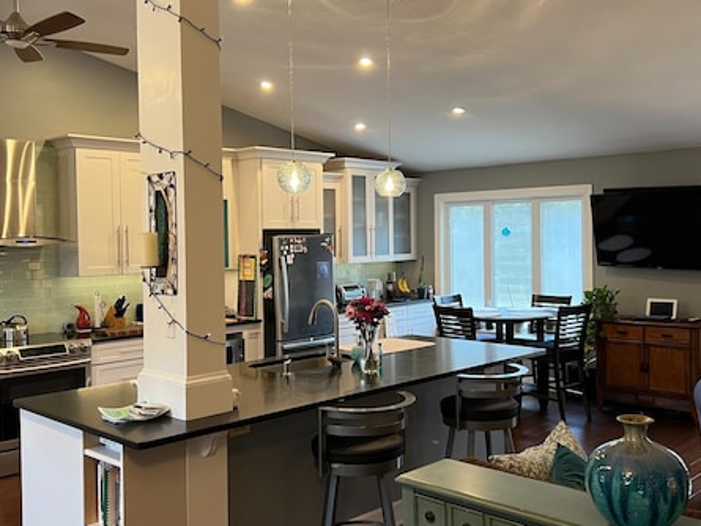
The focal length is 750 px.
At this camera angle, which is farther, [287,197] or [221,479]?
[287,197]

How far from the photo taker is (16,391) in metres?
5.22

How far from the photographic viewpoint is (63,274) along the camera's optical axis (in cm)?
604

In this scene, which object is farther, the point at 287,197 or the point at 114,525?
the point at 287,197

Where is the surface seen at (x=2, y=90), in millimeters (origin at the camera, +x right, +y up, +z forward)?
(-2691, 1333, 5778)

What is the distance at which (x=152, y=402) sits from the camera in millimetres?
3225

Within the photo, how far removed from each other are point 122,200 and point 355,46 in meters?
2.25

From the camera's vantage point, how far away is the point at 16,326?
5.55 m

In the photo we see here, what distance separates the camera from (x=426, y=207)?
880 cm

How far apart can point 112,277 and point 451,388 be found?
128 inches

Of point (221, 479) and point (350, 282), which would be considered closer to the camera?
point (221, 479)

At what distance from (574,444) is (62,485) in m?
2.11

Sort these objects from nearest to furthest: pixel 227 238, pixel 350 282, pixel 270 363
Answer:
pixel 270 363
pixel 227 238
pixel 350 282

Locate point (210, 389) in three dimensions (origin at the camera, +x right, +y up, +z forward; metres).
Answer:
(-0.59, -0.53, 3.16)

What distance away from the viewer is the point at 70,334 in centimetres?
585

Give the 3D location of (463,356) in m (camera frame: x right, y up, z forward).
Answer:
(0.66, -0.55, 4.42)

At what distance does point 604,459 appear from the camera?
1768mm

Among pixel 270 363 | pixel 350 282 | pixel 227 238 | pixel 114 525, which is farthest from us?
pixel 350 282

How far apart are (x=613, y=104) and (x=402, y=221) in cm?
324

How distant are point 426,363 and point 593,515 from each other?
2385 millimetres

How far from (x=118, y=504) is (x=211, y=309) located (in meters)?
0.86

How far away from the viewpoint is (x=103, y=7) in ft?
17.9

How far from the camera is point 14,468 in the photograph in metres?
5.21
